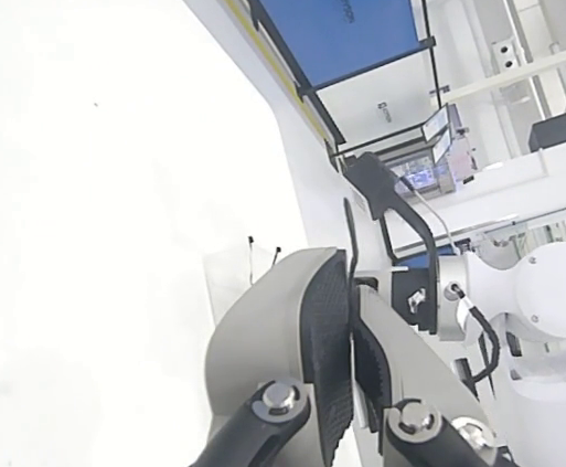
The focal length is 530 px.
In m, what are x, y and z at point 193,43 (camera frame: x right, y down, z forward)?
(-0.092, -0.200, 0.574)

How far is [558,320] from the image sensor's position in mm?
333

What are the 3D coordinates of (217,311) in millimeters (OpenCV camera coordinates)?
(-55, 69, 438)

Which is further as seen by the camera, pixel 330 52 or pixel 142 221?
pixel 330 52

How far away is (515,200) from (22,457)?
3.83 meters

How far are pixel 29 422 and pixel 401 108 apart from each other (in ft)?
13.76

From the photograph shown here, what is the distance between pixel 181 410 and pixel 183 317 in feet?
0.24

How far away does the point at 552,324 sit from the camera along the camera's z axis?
334mm

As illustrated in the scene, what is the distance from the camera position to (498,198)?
364.6cm

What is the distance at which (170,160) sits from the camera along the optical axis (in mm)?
451

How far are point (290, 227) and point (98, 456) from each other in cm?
47.4

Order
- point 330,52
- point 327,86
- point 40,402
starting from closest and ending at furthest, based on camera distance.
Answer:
1. point 40,402
2. point 330,52
3. point 327,86

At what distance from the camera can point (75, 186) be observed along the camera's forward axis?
1.071ft

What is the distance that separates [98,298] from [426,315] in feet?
0.77

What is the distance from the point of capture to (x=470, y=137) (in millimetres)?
4457

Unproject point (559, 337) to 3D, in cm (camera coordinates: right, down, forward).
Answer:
(19.9, 7.4, 33.0)

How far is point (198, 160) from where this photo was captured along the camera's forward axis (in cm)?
50.2

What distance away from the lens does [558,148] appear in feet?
10.99

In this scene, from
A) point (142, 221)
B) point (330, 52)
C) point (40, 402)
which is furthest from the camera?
point (330, 52)

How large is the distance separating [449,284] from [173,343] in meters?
0.21

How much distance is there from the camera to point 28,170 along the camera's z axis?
0.966 ft
